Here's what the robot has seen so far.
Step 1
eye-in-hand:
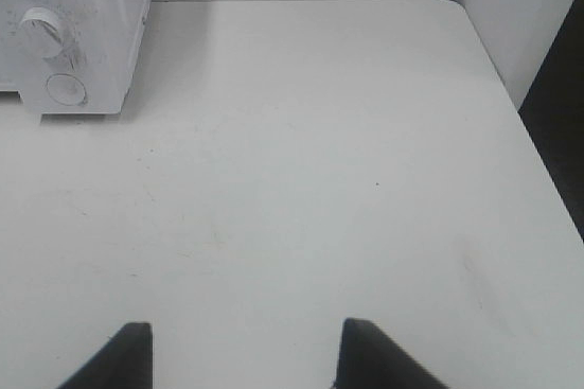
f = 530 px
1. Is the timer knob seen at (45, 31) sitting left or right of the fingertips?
My answer: left.
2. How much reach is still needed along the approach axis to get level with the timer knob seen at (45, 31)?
Approx. 14.2 inches.
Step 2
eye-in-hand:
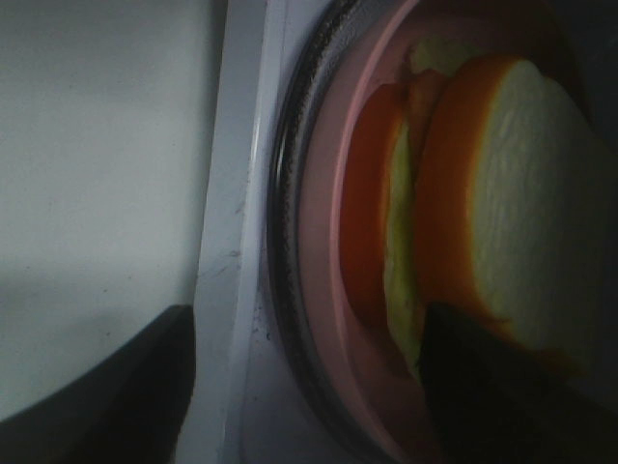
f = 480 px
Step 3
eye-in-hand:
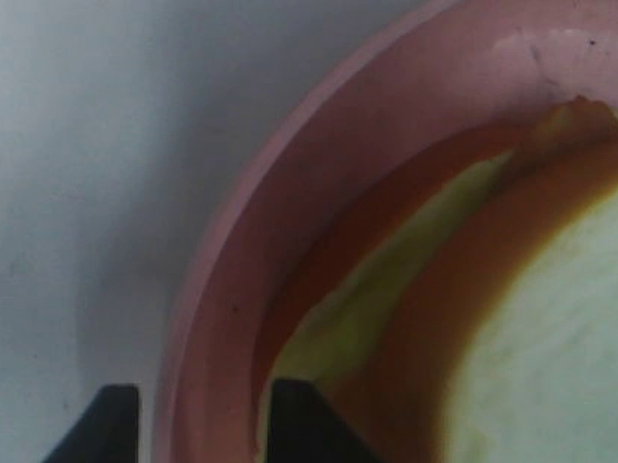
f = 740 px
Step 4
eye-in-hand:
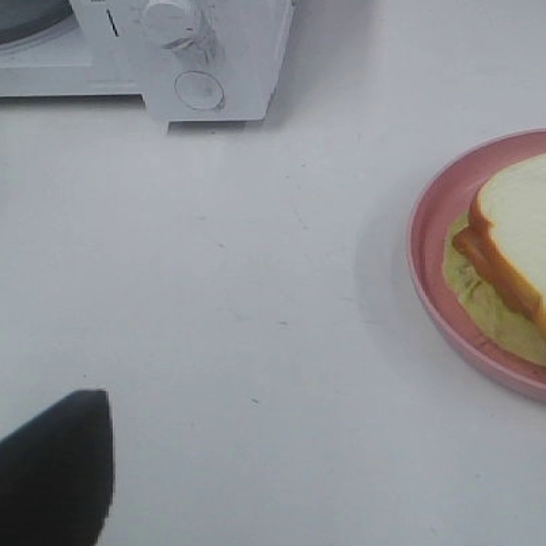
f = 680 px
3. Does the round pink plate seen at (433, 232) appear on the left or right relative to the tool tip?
Right!
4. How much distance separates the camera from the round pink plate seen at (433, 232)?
It's 17.4 inches away.
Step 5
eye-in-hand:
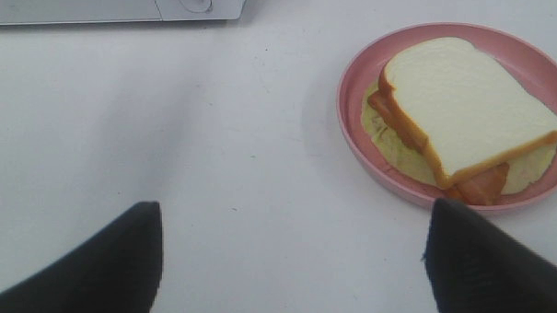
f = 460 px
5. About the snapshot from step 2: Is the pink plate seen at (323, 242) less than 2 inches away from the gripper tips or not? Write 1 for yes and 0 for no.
1
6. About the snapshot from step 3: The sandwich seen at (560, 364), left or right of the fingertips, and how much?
Just about 2.7 inches right.
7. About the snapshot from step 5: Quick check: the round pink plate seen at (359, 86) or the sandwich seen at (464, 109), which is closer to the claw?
My pick is the sandwich.
